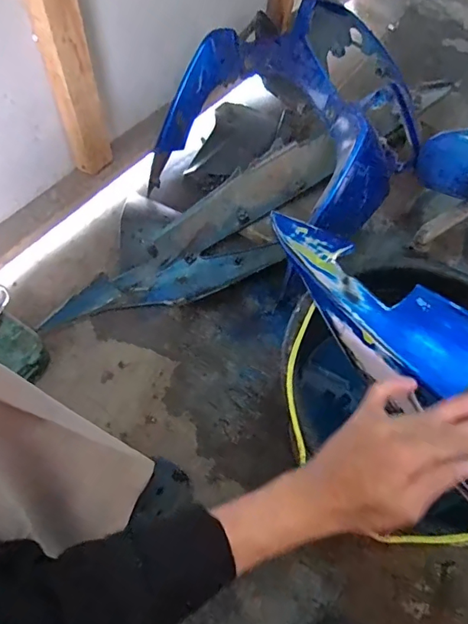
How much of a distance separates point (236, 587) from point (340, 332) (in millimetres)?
389

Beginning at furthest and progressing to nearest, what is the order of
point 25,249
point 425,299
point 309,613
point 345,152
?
1. point 25,249
2. point 345,152
3. point 309,613
4. point 425,299

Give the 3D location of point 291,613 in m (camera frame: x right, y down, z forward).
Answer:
(0.077, 0.405, 0.619)

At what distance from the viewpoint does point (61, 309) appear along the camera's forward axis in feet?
2.574

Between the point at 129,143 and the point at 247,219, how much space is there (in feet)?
0.915

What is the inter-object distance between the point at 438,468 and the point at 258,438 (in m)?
0.406

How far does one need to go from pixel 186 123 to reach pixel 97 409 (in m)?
0.562

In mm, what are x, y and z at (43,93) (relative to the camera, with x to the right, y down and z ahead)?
(-303, -348, 732)

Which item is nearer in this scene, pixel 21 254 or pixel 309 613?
pixel 309 613

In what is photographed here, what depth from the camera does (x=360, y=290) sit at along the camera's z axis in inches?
19.48

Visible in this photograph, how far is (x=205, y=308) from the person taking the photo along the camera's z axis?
0.849 metres

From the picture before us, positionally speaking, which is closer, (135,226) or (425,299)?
(425,299)

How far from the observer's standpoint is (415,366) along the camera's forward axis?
0.429m

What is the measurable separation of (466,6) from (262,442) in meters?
1.491

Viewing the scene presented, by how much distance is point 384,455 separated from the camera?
0.364 meters

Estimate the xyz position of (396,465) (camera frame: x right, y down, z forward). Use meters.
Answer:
(0.126, 0.120, 0.359)

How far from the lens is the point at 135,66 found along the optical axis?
881 mm

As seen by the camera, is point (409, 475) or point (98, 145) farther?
point (98, 145)

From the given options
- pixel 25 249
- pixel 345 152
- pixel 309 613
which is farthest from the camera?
pixel 25 249

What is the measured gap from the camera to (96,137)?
811mm

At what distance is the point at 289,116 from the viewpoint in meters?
1.019

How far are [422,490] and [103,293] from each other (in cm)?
61.7

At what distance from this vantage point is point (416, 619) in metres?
0.632
